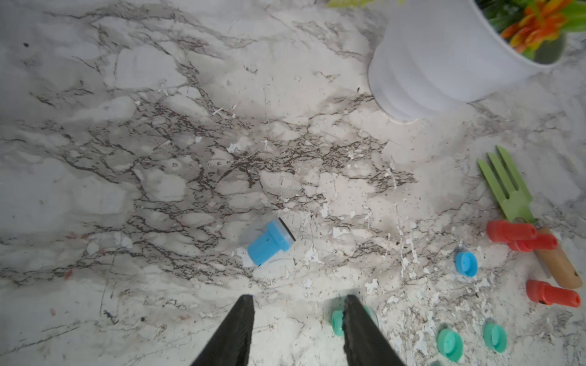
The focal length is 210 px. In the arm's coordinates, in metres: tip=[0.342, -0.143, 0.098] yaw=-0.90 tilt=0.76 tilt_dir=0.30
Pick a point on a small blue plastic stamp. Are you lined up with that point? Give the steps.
Small blue plastic stamp: at (277, 239)
Spot straight below the gripper: (262, 273)
Offset right in the picture ≈ 0.007 m
Offset up in the picture ≈ 0.026 m
Picture right, in the arm's axes = (cos(yaw), sin(yaw)) = (cos(-0.90), sin(-0.90)) = (0.622, -0.783)
Picture up, in the arm's axes = (-sin(yaw), cos(yaw)) = (0.783, 0.622)
Move = offset right × picture right + offset up × picture up = 0.007 × (0.622, -0.783) + 0.026 × (0.783, 0.622) = (0.025, 0.011) m
Goal = tip + move = (0.342, -0.143) + (0.025, 0.011) = (0.367, -0.132) m
Distance to move = √(0.025² + 0.011²) = 0.027 m
Lined up (within 0.02 m)? 0.027 ≥ 0.02, so no
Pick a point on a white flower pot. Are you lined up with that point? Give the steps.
White flower pot: at (442, 60)
Spot straight below the gripper: (262, 273)
Offset right in the picture ≈ 0.118 m
Offset up in the picture ≈ 0.152 m
Picture right, in the arm's axes = (cos(yaw), sin(yaw)) = (cos(-0.90), sin(-0.90)) = (0.622, -0.783)
Picture up, in the arm's axes = (-sin(yaw), cos(yaw)) = (0.783, 0.622)
Move = offset right × picture right + offset up × picture up = 0.118 × (0.622, -0.783) + 0.152 × (0.783, 0.622) = (0.192, 0.002) m
Goal = tip + move = (0.342, -0.143) + (0.192, 0.002) = (0.534, -0.141) m
Distance to move = √(0.192² + 0.002²) = 0.192 m
Lined up (within 0.02 m)? 0.192 ≥ 0.02, so no
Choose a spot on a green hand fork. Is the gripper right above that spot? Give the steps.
Green hand fork: at (507, 184)
Spot straight below the gripper: (262, 273)
Offset right in the picture ≈ 0.335 m
Offset up in the picture ≈ 0.093 m
Picture right, in the arm's axes = (cos(yaw), sin(yaw)) = (cos(-0.90), sin(-0.90)) = (0.622, -0.783)
Picture up, in the arm's axes = (-sin(yaw), cos(yaw)) = (0.783, 0.622)
Move = offset right × picture right + offset up × picture up = 0.335 × (0.622, -0.783) + 0.093 × (0.783, 0.622) = (0.281, -0.204) m
Goal = tip + move = (0.342, -0.143) + (0.281, -0.204) = (0.623, -0.347) m
Distance to move = √(0.281² + (-0.204)²) = 0.347 m
Lined up (within 0.02 m)? 0.347 ≥ 0.02, so no
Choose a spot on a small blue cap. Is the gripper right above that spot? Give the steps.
Small blue cap: at (467, 263)
Spot straight below the gripper: (262, 273)
Offset right in the picture ≈ 0.239 m
Offset up in the picture ≈ -0.002 m
Picture right, in the arm's axes = (cos(yaw), sin(yaw)) = (cos(-0.90), sin(-0.90)) = (0.622, -0.783)
Picture up, in the arm's axes = (-sin(yaw), cos(yaw)) = (0.783, 0.622)
Move = offset right × picture right + offset up × picture up = 0.239 × (0.622, -0.783) + (-0.002) × (0.783, 0.622) = (0.147, -0.188) m
Goal = tip + move = (0.342, -0.143) + (0.147, -0.188) = (0.489, -0.331) m
Distance to move = √(0.147² + (-0.188)²) = 0.239 m
Lined up (within 0.02 m)? 0.239 ≥ 0.02, so no
